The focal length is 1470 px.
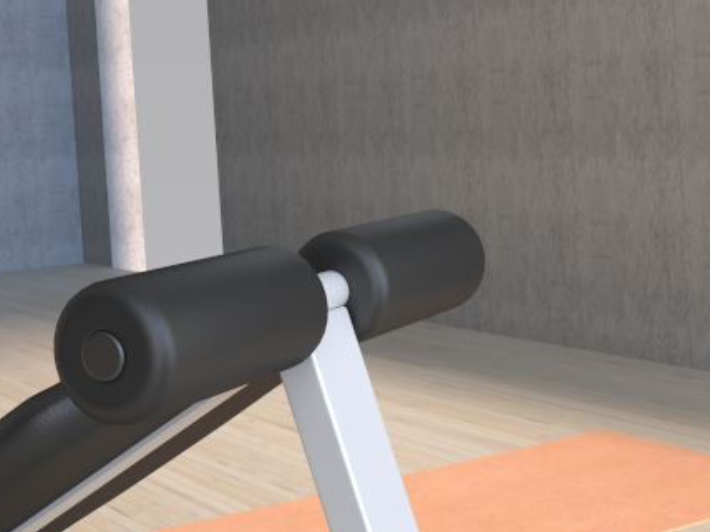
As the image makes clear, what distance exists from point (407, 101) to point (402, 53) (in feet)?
0.59

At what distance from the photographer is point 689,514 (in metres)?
2.86

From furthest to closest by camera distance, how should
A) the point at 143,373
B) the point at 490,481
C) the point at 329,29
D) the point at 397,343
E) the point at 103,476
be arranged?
the point at 329,29, the point at 397,343, the point at 490,481, the point at 103,476, the point at 143,373

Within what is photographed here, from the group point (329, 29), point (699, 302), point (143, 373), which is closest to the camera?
point (143, 373)

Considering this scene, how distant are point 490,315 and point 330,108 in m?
1.28

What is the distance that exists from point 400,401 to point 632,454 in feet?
3.03

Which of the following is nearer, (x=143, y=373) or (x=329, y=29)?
(x=143, y=373)

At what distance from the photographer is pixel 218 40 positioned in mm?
6794

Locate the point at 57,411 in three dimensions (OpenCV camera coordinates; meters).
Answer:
(-0.18, 0.09, 0.92)

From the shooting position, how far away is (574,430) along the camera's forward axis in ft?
11.9

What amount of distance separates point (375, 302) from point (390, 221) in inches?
3.9

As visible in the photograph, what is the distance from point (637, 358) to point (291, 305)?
369cm

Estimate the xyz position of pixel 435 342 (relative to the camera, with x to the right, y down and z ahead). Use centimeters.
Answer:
(28, 26, 506)

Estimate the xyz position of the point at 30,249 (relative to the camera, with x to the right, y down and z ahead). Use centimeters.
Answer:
(-183, -10, 847)

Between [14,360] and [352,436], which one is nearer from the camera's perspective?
[352,436]

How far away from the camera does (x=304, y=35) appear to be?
6.08 m

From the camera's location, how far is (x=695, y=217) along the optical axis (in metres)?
4.19

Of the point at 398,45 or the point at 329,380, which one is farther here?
the point at 398,45

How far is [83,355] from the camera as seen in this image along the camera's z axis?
831 mm

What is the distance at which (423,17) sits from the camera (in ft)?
17.4

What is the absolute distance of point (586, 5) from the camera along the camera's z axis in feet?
14.8

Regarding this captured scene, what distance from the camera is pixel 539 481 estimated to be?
10.4ft

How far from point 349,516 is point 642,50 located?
352 centimetres
